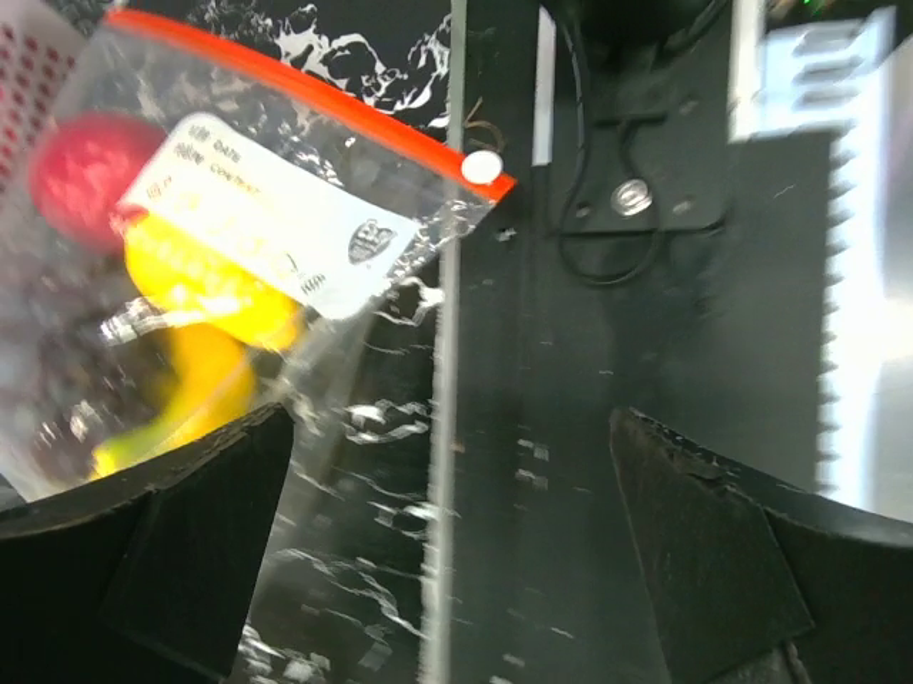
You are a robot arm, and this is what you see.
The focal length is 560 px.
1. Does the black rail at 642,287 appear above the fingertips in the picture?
yes
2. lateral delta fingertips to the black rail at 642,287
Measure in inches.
3.0 inches right
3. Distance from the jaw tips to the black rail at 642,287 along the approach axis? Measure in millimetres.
85 millimetres
